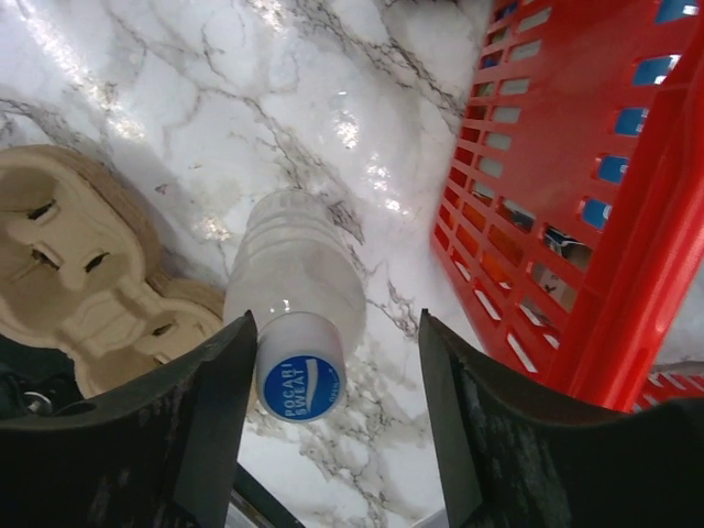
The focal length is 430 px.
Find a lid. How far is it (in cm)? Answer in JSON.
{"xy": [299, 356], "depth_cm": 13.1}
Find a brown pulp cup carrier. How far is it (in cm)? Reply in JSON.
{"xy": [86, 292], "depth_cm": 26.8}
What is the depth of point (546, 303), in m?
0.161
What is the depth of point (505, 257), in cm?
20.2
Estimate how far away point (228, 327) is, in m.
0.129
